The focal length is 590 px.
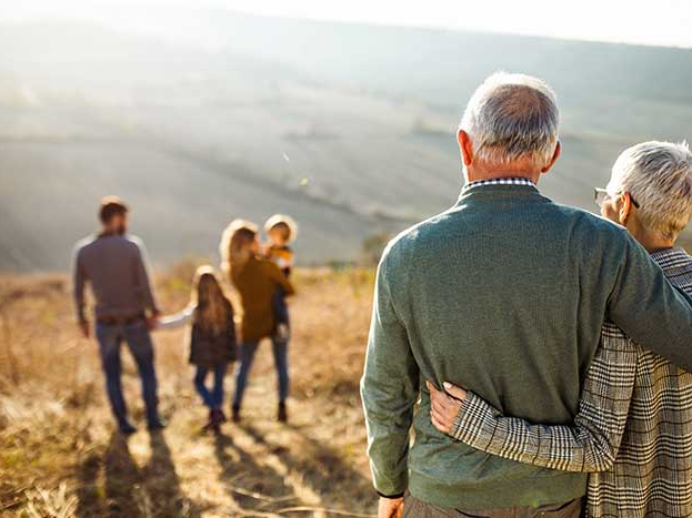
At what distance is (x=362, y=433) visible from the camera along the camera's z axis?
440 cm

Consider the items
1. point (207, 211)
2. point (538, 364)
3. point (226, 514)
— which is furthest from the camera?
point (207, 211)

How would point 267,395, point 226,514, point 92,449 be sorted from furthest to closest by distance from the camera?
1. point 267,395
2. point 92,449
3. point 226,514

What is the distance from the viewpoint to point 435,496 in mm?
1480

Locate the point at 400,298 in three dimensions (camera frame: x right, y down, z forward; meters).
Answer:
(0.13, 0.09, 1.40)

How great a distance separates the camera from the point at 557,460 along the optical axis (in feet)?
4.54

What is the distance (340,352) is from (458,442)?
4.11 m

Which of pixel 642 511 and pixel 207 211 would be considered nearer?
pixel 642 511

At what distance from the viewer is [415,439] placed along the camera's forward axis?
1598 millimetres

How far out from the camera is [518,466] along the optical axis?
1.42 m

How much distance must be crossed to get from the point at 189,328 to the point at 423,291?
3631 mm

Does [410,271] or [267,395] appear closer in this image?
[410,271]

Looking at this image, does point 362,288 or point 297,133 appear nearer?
point 362,288

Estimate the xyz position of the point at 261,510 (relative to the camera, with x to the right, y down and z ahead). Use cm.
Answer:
(-48, 144, 340)

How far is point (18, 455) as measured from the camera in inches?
155

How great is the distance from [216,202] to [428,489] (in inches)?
1079

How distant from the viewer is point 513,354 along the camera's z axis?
1.34 meters

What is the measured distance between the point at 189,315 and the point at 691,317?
3842 mm

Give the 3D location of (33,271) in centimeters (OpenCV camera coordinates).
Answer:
(-1205, 47, 2336)

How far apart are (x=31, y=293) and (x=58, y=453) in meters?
12.4

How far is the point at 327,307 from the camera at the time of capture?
6846 millimetres

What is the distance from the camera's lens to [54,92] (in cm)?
3282

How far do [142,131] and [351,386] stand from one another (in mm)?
30862
